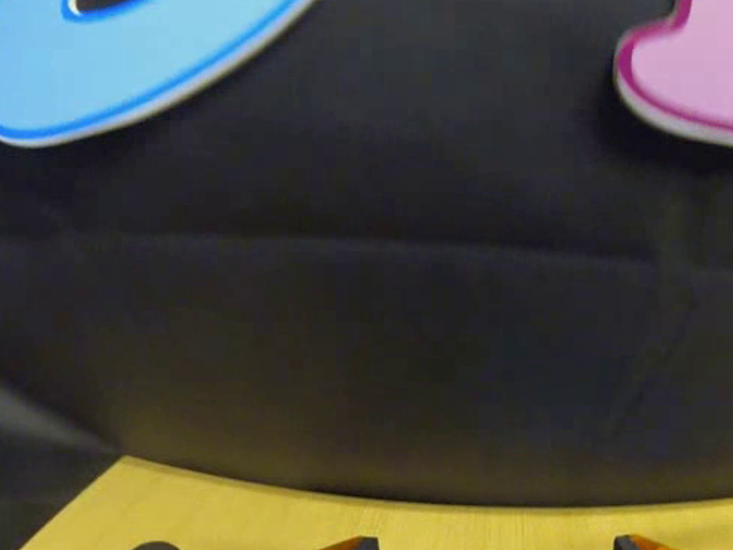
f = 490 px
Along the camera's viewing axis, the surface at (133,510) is 408 millimeters out.
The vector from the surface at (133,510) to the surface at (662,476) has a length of 515 millimeters.
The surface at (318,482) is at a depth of 374 millimeters.
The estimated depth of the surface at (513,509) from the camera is 381 millimeters.
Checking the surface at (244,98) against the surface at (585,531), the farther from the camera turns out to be the surface at (585,531).
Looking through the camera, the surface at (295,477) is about 380 millimeters away.
